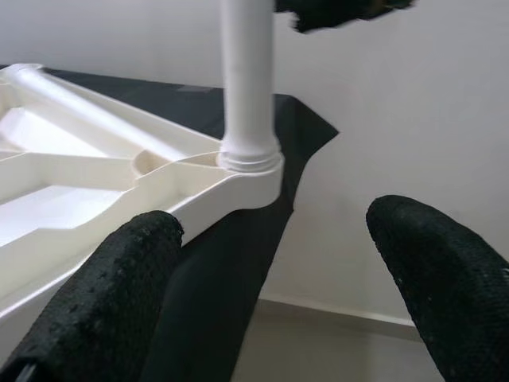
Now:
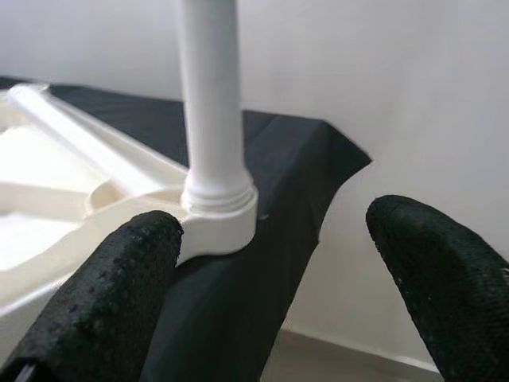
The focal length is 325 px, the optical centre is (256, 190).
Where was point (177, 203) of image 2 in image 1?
[215, 166]
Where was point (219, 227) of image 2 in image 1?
[254, 184]
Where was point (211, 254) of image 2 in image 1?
[245, 208]
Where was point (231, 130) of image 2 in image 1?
[268, 100]
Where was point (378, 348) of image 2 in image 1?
[352, 308]
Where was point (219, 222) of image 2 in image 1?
[254, 180]
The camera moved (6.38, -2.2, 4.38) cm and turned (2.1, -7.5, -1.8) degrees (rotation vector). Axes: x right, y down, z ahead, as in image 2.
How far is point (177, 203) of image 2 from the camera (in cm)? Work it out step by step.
Match in image 1: (215, 166)
Lens distortion: small
With the camera's turn undone = (215, 166) rotated by (-2.1, 7.5, 1.8) degrees = (258, 178)
Parallax in x = 258 - 177 = 81 px
Pixels from centre = 258 - 256 = 2 px
Depth = (focal length × move right - pixels from centre × move ahead) / parallax = (325 × 6.38 - 2 × 4.38) / 81 = (2073.5 - 8.76) / 81 = 2064.74 / 81 = 25.5 cm
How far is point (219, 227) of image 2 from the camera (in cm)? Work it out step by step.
Match in image 1: (254, 184)
Lens distortion: small
With the camera's turn undone = (254, 184) rotated by (-2.1, 7.5, 1.8) degrees = (297, 197)
Parallax in x = 297 - 219 = 78 px
Pixels from centre = 297 - 256 = 41 px
Depth = (focal length × move right - pixels from centre × move ahead) / parallax = (325 × 6.38 - 41 × 4.38) / 78 = (2073.5 - 179.58) / 78 = 1893.92 / 78 = 24.3 cm
